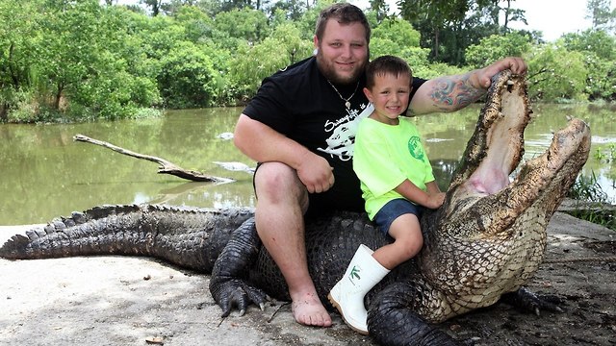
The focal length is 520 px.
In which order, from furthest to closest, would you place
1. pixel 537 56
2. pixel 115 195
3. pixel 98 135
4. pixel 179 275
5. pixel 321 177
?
pixel 537 56 > pixel 98 135 > pixel 115 195 > pixel 179 275 > pixel 321 177

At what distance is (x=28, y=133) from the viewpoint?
1789cm

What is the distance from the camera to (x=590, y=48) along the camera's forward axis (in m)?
41.2

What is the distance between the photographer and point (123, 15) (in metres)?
34.0

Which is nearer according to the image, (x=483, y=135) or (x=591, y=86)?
(x=483, y=135)

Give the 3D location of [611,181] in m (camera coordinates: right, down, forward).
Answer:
(5.82, 0.16, 10.05)

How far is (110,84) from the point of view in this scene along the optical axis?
23125 millimetres

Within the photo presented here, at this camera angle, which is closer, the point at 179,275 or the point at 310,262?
the point at 310,262

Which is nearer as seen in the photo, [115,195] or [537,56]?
[115,195]

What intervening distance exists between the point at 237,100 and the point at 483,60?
59.0 feet

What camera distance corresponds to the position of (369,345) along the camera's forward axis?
2604 millimetres

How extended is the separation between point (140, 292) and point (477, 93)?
2374 mm

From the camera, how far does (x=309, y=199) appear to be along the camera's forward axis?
3322 millimetres

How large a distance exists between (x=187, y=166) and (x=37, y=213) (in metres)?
4.04

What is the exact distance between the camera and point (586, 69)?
3478 centimetres

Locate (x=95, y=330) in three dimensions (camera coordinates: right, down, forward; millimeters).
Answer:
(-1092, 809, 2697)

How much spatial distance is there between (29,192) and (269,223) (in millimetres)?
8116

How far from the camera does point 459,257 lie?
257 centimetres

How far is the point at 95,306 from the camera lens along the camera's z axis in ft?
10.0

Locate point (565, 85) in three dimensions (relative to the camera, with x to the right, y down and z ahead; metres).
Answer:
(15.93, -5.45, 32.44)

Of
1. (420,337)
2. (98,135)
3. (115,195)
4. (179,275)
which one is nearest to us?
(420,337)

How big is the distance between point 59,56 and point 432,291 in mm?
23428

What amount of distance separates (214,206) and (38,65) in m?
17.6
